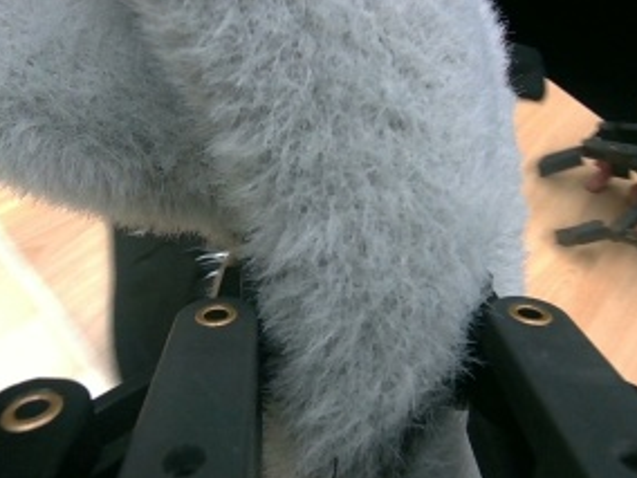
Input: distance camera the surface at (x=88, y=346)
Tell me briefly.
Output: The surface at (x=88, y=346) sits about 319 mm away.
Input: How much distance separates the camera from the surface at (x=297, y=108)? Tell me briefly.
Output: Close to 75 mm.
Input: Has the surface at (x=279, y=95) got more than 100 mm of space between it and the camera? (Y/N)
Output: N
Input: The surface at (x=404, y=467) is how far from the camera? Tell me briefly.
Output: 78 mm, roughly.
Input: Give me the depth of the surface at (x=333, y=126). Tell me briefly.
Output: It's roughly 75 mm from the lens.
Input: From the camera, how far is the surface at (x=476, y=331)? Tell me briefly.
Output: It's roughly 83 mm from the lens.
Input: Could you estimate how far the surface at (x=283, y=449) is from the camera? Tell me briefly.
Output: Somewhere near 79 mm.
